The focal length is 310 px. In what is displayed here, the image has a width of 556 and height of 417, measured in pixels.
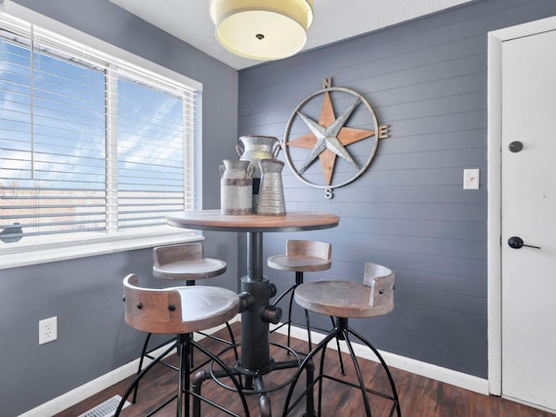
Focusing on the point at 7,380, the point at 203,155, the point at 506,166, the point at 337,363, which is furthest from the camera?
the point at 203,155

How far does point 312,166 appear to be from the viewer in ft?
8.27

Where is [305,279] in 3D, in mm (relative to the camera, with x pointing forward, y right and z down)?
(2604, 234, 607)

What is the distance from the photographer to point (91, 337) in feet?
5.97

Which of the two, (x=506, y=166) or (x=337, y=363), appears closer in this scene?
(x=506, y=166)

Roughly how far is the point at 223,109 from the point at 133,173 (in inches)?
41.5

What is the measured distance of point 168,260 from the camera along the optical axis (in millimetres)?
1930

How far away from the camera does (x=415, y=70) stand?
206cm

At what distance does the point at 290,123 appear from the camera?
8.55ft

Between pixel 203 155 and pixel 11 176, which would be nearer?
pixel 11 176

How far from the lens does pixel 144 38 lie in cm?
214

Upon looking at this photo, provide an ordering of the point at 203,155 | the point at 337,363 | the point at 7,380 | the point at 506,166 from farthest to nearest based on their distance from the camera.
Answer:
the point at 203,155
the point at 337,363
the point at 506,166
the point at 7,380

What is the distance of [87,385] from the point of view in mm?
1785

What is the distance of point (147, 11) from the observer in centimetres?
202

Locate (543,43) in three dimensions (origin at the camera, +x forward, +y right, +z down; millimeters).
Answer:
(1692, 1476, -916)

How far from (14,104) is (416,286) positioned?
257cm

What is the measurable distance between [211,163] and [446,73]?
188 cm

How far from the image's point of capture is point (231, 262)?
2.88 meters

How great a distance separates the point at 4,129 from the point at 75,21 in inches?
29.1

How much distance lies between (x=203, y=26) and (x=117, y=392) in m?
2.47

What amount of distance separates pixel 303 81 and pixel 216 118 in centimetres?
83

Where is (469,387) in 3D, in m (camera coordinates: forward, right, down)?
(1.88, 1.18, 1.10)

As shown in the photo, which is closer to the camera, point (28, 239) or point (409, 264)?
point (28, 239)
